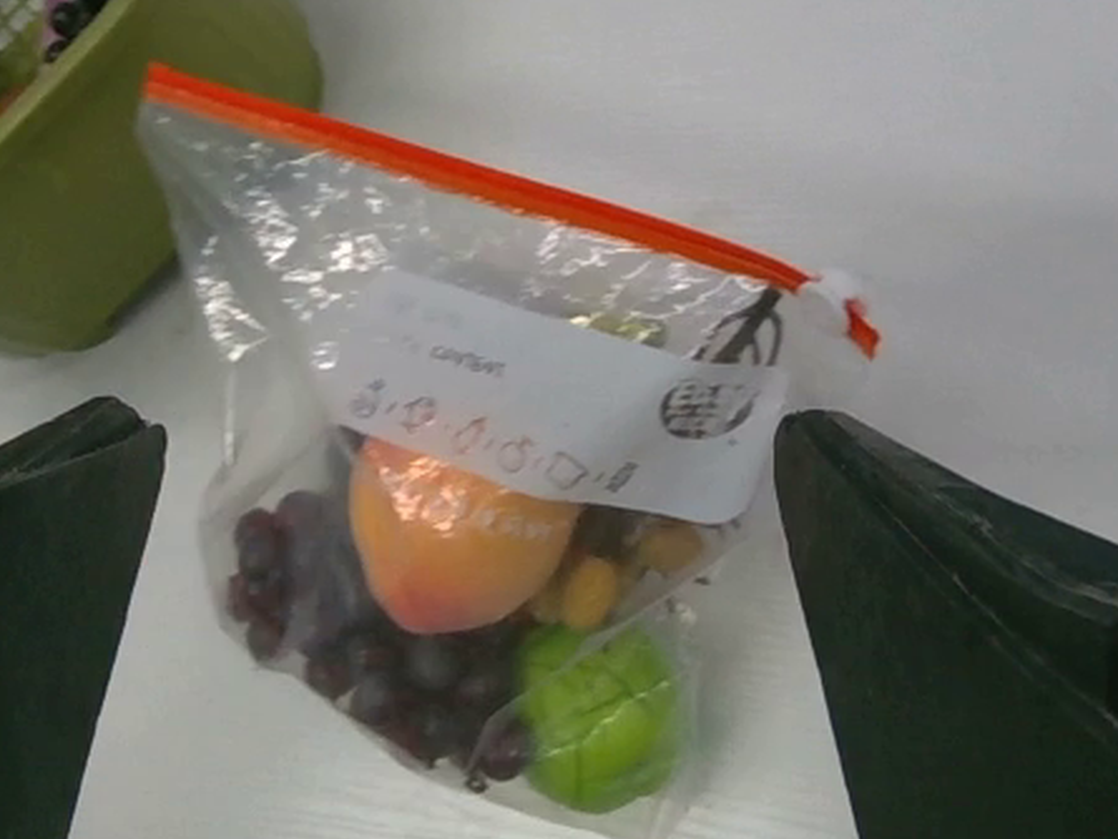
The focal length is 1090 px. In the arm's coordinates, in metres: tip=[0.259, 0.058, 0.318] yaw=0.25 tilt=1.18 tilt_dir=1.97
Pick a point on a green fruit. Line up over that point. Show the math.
Green fruit: at (596, 704)
Spot straight below the gripper: (695, 507)
Offset right in the picture ≈ -0.045 m
Offset up in the picture ≈ -0.060 m
Picture right, in the arm's axes = (cos(yaw), sin(yaw)) = (cos(0.25), sin(0.25)) = (0.969, 0.247)
Picture up, in the arm's axes = (-sin(yaw), cos(yaw)) = (-0.247, 0.969)
Move = offset right * picture right + offset up * picture up = -0.045 * (0.969, 0.247) + (-0.060) * (-0.247, 0.969) = (-0.029, -0.069) m
New position = tip + move = (0.259, 0.058) + (-0.029, -0.069) = (0.230, -0.011) m
Length of the move = sqrt((-0.029)^2 + (-0.069)^2) = 0.075 m
Lined up before the move (within 0.02 m)? 0.075 >= 0.02, so no
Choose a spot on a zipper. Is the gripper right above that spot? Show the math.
Zipper: at (257, 114)
Spot straight below the gripper: (695, 507)
Offset right in the picture ≈ -0.133 m
Offset up in the picture ≈ 0.130 m
Picture right, in the arm's axes = (cos(yaw), sin(yaw)) = (cos(0.25), sin(0.25)) = (0.969, 0.247)
Picture up, in the arm's axes = (-sin(yaw), cos(yaw)) = (-0.247, 0.969)
Move = offset right * picture right + offset up * picture up = -0.133 * (0.969, 0.247) + 0.130 * (-0.247, 0.969) = (-0.161, 0.093) m
New position = tip + move = (0.259, 0.058) + (-0.161, 0.093) = (0.098, 0.151) m
Length of the move = sqrt((-0.161)^2 + 0.093^2) = 0.186 m
Lined up (within 0.02 m)? 0.186 >= 0.02, so no
